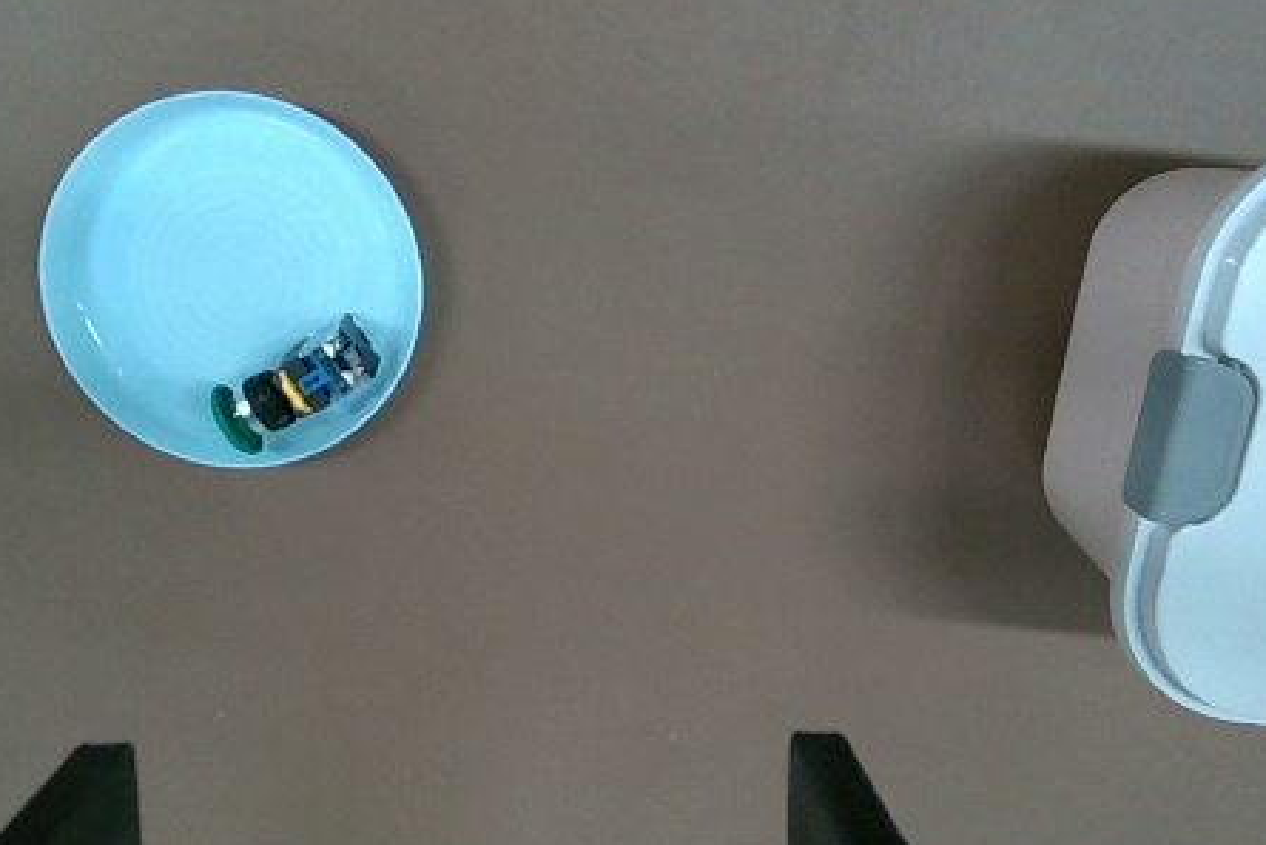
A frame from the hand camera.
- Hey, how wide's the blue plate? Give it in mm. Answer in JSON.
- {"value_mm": 184}
